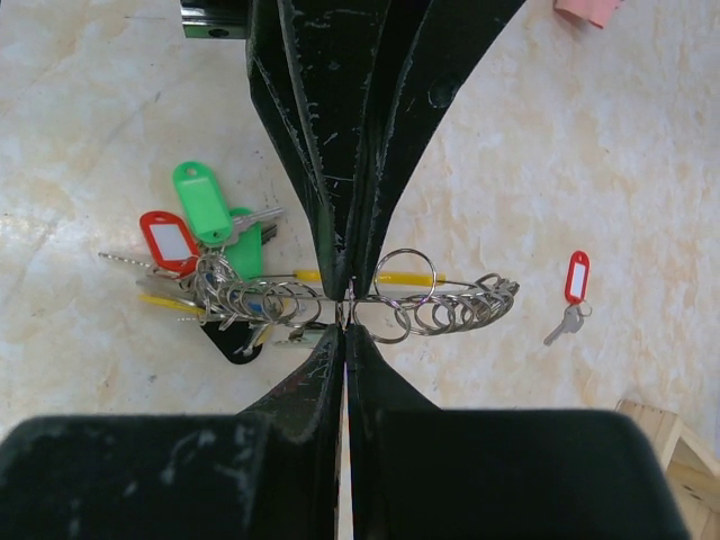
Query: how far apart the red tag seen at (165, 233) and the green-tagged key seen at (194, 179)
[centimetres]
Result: 3.2
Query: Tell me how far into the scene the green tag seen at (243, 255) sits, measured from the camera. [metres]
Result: 0.248
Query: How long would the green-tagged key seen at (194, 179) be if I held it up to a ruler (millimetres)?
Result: 46
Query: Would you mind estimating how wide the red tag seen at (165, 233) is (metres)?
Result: 0.021
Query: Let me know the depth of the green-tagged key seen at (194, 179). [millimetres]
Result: 231
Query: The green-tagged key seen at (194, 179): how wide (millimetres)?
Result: 20
